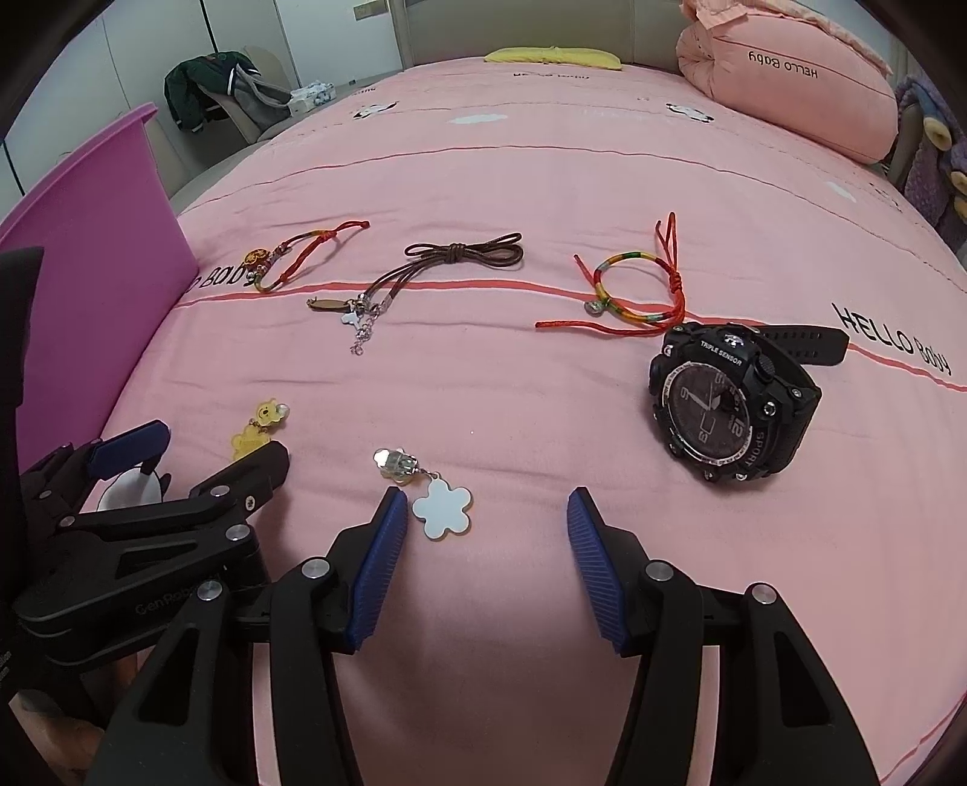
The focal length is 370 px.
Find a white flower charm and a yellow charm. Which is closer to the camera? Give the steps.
White flower charm: pixel (441, 508), depth ≈ 11.8 cm
Yellow charm: pixel (253, 438), depth ≈ 14.3 cm
Comparison: 11.8 < 14.3
Closer to the camera: white flower charm
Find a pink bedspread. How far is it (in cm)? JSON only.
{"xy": [485, 678], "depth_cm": 9.0}
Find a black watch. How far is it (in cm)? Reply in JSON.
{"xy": [737, 399], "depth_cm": 9.6}
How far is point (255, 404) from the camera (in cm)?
15.5
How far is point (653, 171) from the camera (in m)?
0.259
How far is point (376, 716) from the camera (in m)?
0.084
